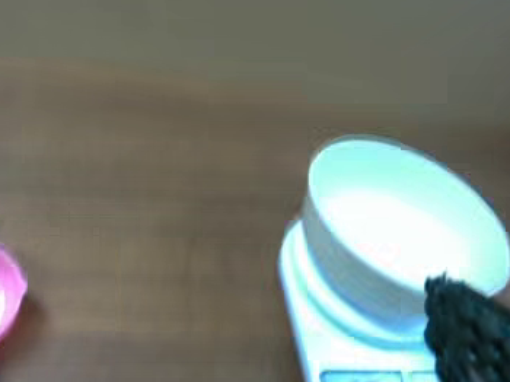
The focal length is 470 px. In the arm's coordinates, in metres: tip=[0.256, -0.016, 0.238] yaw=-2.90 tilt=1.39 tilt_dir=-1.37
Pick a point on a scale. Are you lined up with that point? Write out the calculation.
Scale: pixel (357, 320)
Where the gripper would land, going straight down: below the image
Gap right in the image: about 0.159 m
Gap up in the image: about 0.148 m
Image right, in the arm's axes = (cos(yaw), sin(yaw)) = (cos(-2.90), sin(-2.90)) = (-0.971, -0.239)
Image up, in the arm's axes = (-sin(yaw), cos(yaw)) = (0.239, -0.971)
Move = gap right * image right + gap up * image up = 0.159 * (-0.971, -0.239) + 0.148 * (0.239, -0.971) = (-0.119, -0.182) m
Target = tip + move = (0.256, -0.016) + (-0.119, -0.182) = (0.137, -0.198) m
Distance to move = sqrt((-0.119)^2 + (-0.182)^2) = 0.217 m
Lined up (within 0.02 m)? 0.217 >= 0.02, so no
